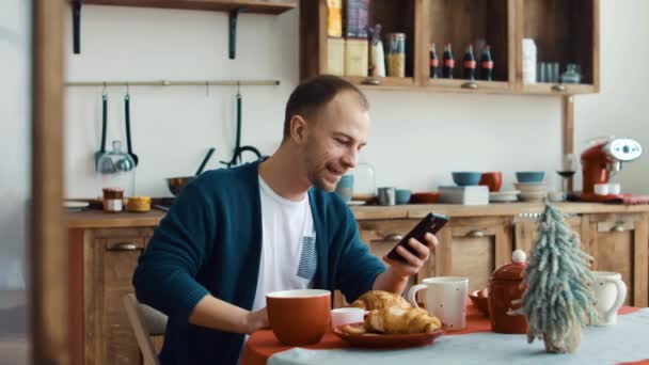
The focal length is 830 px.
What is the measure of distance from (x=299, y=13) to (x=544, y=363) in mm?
2823

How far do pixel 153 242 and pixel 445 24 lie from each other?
2.75 metres

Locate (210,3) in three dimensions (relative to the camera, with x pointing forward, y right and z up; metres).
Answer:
(3.48, -0.47, 0.75)

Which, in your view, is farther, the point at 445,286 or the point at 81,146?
the point at 81,146

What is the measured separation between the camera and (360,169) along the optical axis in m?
3.94

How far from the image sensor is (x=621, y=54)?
15.0 feet

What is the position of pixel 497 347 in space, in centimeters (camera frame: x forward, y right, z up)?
(132, 28, -26)

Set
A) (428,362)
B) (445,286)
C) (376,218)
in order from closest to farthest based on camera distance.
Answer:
1. (428,362)
2. (445,286)
3. (376,218)

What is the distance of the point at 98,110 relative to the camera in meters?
3.49

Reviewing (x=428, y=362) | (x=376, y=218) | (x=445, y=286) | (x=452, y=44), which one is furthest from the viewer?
(x=452, y=44)

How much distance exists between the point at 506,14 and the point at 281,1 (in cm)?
110

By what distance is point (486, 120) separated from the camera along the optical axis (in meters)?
4.23

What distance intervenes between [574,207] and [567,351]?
102 inches

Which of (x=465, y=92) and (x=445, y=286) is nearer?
(x=445, y=286)

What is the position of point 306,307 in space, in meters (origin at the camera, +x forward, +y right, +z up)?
(1.33, -0.03, -0.20)

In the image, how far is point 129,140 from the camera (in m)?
3.53

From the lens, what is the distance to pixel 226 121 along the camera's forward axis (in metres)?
3.71

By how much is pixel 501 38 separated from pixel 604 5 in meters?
0.88

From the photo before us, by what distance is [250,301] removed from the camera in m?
1.75

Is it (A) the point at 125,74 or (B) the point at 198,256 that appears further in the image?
(A) the point at 125,74

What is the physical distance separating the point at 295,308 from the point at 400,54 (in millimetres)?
2522

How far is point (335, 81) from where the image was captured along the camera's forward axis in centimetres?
180

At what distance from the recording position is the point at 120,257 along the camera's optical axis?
298 cm
